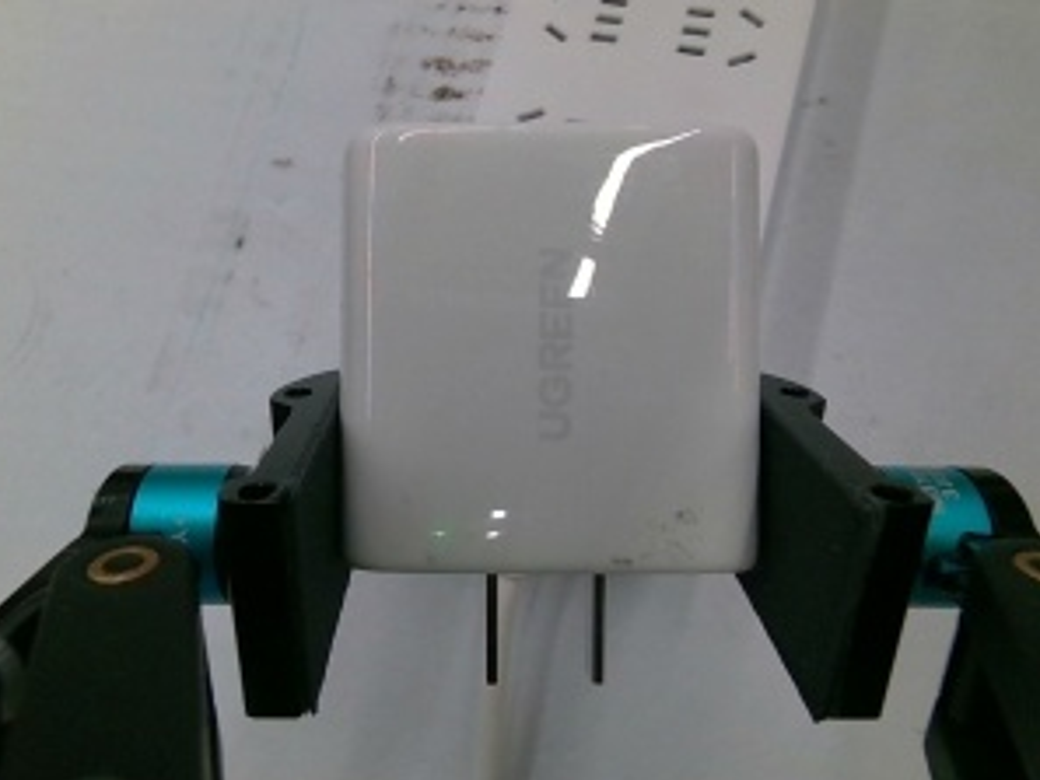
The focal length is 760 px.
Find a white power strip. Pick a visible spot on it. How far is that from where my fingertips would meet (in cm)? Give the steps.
Where the fingertips would meet: at (534, 470), depth ≈ 11.4 cm
White power strip: at (607, 61), depth ≈ 21.8 cm
Forward = object depth - fingertip depth = 21.8 - 11.4 = 10.4 cm
Right of the fingertips ≈ 3.0 cm
Down from the fingertips ≈ -11.1 cm
Distance = √(forward² + right² + down²) = √(10.4² + 3.0² + (-11.1)²) = 15.5 cm
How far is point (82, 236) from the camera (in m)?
0.268
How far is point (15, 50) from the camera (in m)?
0.292
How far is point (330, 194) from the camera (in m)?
0.256
